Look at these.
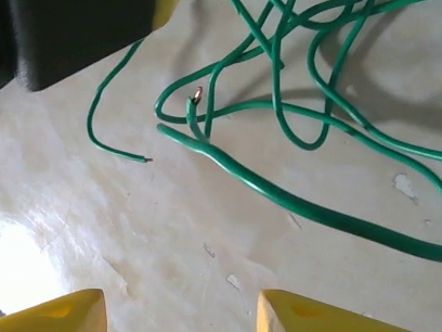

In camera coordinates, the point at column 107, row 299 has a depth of 22.3 centimeters.
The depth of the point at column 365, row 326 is 7.6 centimeters.
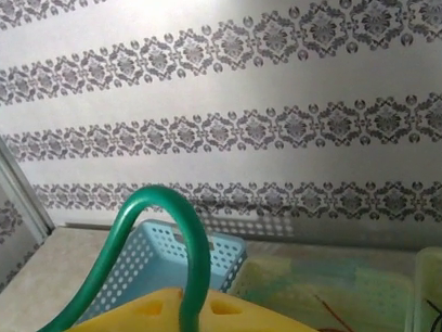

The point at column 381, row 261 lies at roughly 65.2 centimeters from the camera.
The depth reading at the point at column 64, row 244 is 88.7 centimeters.
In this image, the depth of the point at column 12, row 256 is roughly 91.8 centimeters.
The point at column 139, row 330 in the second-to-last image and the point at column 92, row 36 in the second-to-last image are 16.4 centimeters apart.
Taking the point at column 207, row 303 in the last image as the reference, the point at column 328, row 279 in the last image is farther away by 46.6 centimeters.
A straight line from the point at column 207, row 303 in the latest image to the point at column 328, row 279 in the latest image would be 49.8 centimeters long.
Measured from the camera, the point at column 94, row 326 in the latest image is 7.2 centimeters away.
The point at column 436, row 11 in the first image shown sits 15.2 centimeters from the camera.
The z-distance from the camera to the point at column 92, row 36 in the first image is 9.8 centimeters.
